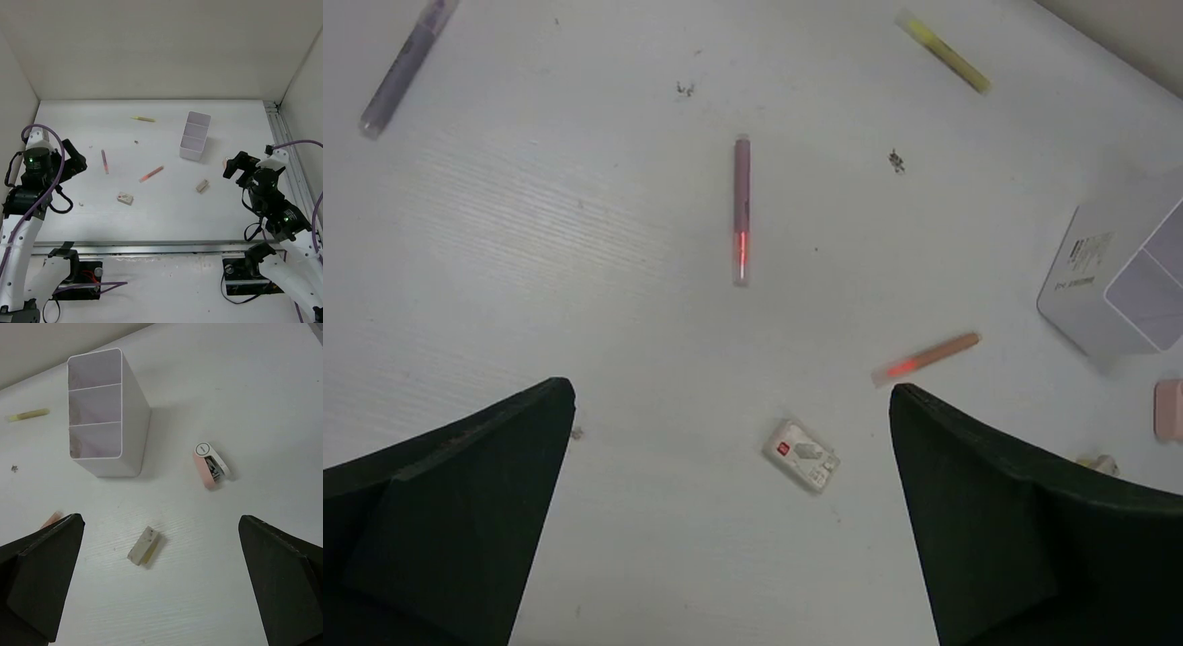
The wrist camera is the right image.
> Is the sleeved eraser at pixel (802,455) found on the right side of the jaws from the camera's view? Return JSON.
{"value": true}
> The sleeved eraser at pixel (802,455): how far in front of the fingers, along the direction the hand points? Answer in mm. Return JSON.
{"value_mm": 96}
